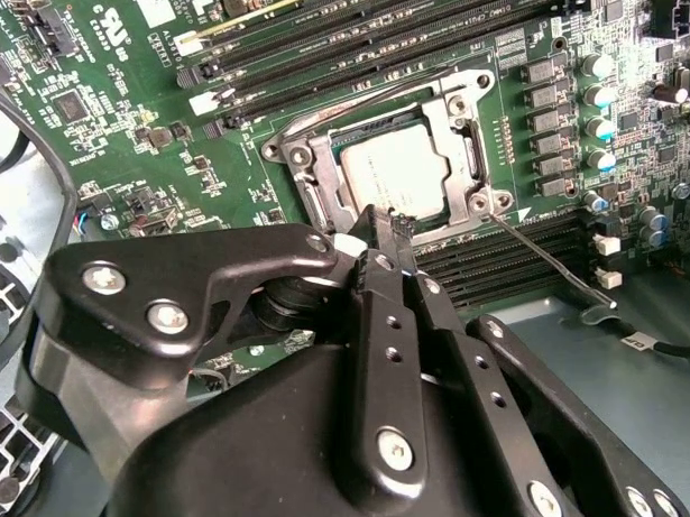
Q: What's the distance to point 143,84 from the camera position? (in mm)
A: About 183mm.
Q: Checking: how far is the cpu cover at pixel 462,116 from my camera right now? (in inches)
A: The cpu cover at pixel 462,116 sits about 7.3in away.
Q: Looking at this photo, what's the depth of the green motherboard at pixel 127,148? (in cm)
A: About 19.6cm from the camera.
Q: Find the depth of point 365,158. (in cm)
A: I'd say 19.1cm.
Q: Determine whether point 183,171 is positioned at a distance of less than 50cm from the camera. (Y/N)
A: Y
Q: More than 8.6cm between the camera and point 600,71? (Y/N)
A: Y
